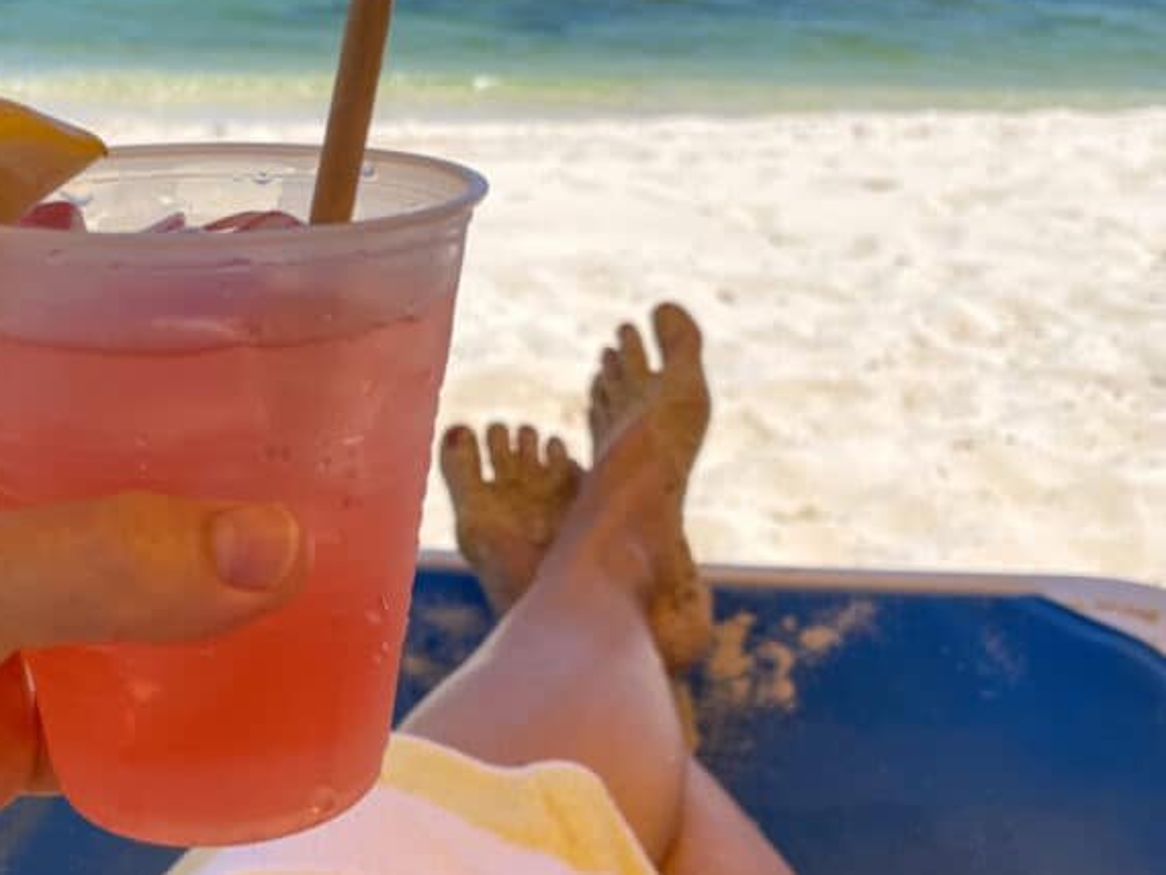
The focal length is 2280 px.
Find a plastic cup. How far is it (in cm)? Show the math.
Position in the image: (221, 426)
Edge pixels: (215, 144), (234, 835)
Size in pixels = √((234 - 215)² + (835 - 144)²) = 691 px
Physical size ≈ 11.2 cm
Depth = focal length × physical size / size in pixels = 2280 × 11.2 / 691 = 37.0 cm
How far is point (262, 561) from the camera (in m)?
0.348
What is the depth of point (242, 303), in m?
0.347
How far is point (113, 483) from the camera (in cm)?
36.0
